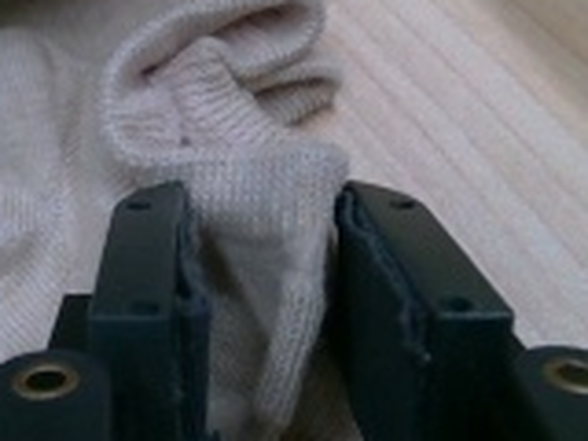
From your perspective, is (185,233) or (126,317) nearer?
(126,317)

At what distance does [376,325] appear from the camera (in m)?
0.080

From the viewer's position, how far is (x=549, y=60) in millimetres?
139

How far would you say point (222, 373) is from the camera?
0.090 meters

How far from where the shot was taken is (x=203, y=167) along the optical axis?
92 mm

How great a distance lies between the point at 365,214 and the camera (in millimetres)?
87

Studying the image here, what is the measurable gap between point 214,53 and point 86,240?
0.030 metres

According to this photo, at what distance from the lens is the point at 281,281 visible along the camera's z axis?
3.47 inches

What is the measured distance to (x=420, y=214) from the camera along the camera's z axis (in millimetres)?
86

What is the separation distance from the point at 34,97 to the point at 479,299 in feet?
0.223

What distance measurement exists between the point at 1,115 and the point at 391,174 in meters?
0.060

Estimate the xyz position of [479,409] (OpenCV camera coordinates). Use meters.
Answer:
(0.015, 0.016, 0.071)

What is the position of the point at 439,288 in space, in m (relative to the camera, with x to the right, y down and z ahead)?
(0.012, 0.006, 0.072)

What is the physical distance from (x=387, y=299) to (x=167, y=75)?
4.5 centimetres

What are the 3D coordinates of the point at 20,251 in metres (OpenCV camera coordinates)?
(-0.034, 0.004, 0.097)

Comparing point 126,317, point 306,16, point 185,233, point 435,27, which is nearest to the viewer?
point 126,317

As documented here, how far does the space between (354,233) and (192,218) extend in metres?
0.018

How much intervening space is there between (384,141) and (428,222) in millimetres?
47

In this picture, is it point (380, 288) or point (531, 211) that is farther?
point (531, 211)

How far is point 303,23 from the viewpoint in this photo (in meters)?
0.110

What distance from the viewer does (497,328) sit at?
0.227ft

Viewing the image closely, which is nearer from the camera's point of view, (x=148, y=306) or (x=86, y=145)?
(x=148, y=306)

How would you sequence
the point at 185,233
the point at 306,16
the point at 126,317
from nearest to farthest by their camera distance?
the point at 126,317
the point at 185,233
the point at 306,16
